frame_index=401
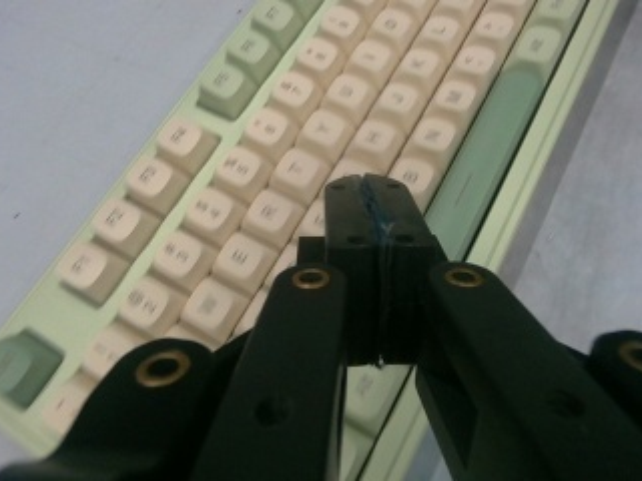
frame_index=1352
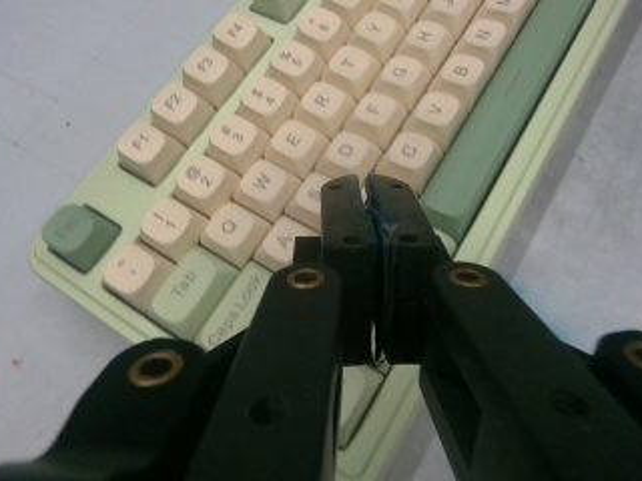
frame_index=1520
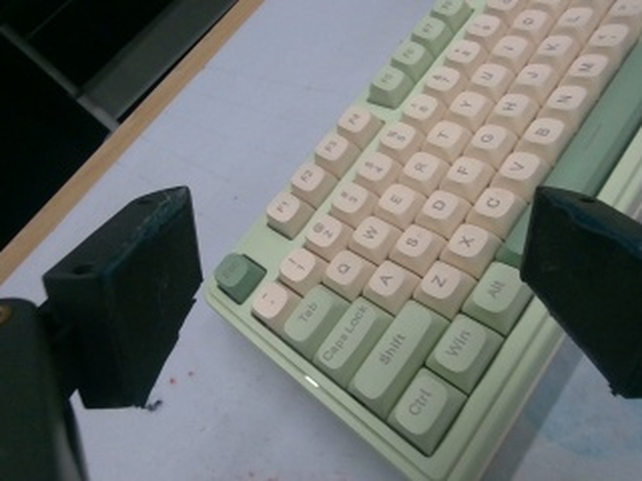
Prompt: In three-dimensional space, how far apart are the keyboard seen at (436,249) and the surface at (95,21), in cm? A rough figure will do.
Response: 162

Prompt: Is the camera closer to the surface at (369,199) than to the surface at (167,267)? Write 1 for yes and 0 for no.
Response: 0

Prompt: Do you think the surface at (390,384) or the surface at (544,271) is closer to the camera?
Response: surface at (544,271)

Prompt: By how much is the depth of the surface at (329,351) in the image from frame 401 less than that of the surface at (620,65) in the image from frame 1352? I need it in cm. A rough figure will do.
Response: 11

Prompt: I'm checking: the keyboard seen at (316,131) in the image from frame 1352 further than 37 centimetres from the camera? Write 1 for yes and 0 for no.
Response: 0

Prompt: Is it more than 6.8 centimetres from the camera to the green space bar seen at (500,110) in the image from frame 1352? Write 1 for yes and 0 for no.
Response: 1

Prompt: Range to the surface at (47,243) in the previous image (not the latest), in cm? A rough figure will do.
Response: 15

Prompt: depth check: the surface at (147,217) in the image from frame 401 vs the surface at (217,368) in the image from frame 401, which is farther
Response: surface at (147,217) in the image from frame 401

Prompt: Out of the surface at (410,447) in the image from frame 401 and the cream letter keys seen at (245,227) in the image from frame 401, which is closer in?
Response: surface at (410,447) in the image from frame 401

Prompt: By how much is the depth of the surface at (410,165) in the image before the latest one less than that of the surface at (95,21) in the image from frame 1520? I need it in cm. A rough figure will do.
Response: 127

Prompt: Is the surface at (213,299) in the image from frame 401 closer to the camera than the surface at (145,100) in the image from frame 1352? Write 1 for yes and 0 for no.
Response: 1

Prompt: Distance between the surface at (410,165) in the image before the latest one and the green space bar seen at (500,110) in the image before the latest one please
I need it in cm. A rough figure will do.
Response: 4

